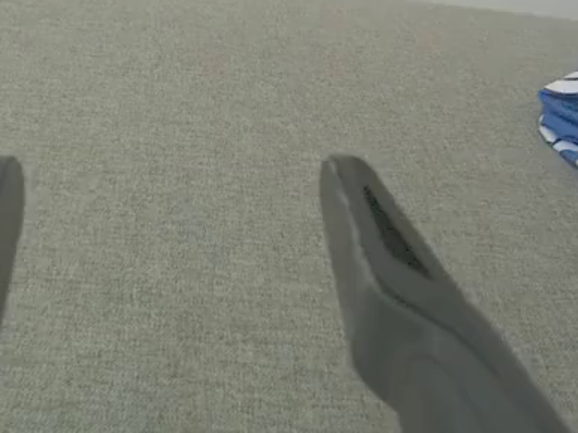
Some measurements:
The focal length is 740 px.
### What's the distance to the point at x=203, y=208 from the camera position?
~10.1 inches

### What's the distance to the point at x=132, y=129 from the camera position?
~11.1 inches

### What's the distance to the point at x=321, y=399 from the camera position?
~8.4 inches

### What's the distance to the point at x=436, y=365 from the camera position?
~3.1 inches

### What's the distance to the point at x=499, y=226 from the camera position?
~10.8 inches

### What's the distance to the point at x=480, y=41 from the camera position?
~15.8 inches

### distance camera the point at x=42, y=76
~11.9 inches

